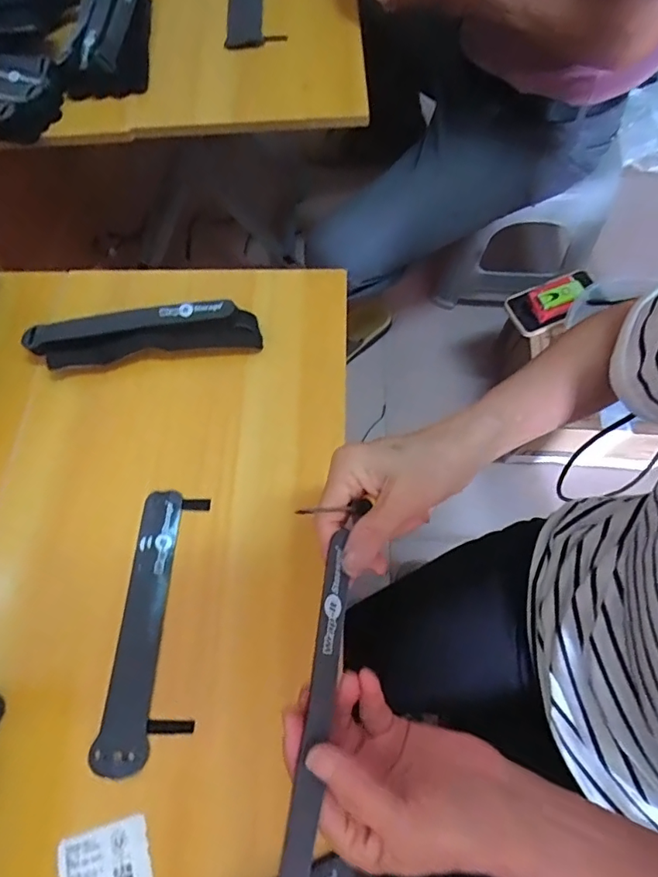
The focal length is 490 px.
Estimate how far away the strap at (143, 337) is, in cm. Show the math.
Opposite edges: (25, 347), (258, 322)
Actual span ≈ 21.8 cm
Span in pixels = √((258 − 25)² + (347 − 322)²) = 234 px
Depth = focal length × actual span ÷ span in pixels = 490 × 21.8 ÷ 234 = 45.6 cm
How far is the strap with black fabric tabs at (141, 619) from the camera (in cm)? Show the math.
Opposite edges: (180, 493), (117, 780)
Actual span ≈ 22.6 cm
Span in pixels = √((180 − 117)² + (780 − 493)²) = 294 px
Depth = focal length × actual span ÷ span in pixels = 490 × 22.6 ÷ 294 = 37.7 cm
